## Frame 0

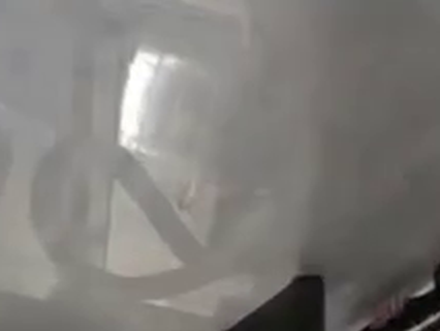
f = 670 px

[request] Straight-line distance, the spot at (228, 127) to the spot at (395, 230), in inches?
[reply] 1.2 inches.
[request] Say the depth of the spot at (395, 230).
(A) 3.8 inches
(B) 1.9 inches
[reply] (A)
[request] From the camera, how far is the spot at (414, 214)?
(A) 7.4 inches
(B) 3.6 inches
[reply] (B)
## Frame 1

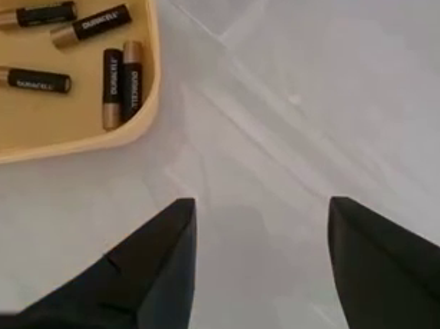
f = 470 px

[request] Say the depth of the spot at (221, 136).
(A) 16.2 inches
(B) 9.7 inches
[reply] (B)
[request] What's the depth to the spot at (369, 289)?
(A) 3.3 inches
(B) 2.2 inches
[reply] (A)
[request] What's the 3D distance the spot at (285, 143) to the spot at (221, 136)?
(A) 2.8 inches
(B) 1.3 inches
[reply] (B)
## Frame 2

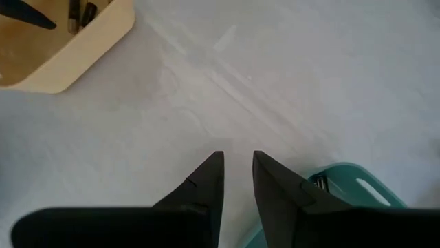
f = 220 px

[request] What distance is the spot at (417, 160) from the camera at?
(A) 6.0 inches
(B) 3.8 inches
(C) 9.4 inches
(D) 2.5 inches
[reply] (C)
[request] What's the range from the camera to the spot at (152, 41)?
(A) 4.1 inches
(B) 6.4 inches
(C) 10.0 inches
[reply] (C)
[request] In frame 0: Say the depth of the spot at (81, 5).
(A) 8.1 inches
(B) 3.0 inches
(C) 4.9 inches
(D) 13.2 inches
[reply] (B)
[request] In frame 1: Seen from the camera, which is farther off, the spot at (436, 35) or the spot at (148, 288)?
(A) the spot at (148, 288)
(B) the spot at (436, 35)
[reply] (B)
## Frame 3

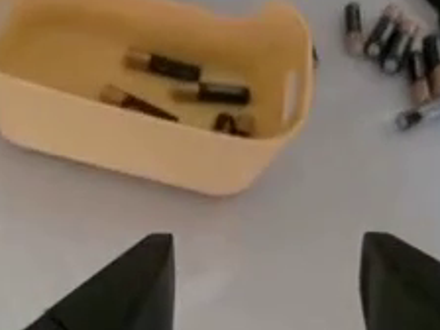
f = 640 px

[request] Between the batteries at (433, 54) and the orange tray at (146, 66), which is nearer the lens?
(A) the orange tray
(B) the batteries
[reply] (A)
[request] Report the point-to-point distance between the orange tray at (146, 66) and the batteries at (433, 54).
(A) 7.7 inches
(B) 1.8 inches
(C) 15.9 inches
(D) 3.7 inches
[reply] (A)
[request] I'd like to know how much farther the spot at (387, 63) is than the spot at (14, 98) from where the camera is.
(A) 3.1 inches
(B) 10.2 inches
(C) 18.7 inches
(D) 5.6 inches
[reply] (D)
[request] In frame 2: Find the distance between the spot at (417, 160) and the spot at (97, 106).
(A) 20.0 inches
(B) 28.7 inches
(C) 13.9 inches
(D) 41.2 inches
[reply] (C)
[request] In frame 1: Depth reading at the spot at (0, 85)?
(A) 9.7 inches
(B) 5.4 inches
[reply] (A)
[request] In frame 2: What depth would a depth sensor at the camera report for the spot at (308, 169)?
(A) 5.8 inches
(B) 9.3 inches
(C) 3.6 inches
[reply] (B)
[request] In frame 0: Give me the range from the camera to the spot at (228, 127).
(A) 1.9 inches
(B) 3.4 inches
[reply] (B)
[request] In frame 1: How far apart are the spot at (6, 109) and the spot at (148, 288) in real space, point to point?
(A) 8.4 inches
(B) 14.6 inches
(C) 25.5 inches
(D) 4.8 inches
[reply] (A)
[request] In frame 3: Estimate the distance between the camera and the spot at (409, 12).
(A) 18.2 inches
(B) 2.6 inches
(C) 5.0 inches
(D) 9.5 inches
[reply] (A)
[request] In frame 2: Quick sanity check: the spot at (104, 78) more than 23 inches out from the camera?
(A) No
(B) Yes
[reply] (A)
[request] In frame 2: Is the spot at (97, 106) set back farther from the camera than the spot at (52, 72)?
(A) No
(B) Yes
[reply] (B)
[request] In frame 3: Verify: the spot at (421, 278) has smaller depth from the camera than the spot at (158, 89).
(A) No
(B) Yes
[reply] (B)
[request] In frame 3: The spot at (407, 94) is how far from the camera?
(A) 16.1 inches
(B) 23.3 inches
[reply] (A)
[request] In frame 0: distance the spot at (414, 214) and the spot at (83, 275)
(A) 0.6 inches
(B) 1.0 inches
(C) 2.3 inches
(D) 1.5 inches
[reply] (C)
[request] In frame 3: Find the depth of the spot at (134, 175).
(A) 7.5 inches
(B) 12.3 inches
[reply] (B)
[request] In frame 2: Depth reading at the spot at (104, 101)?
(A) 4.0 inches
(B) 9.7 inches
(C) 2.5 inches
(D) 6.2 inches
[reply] (B)
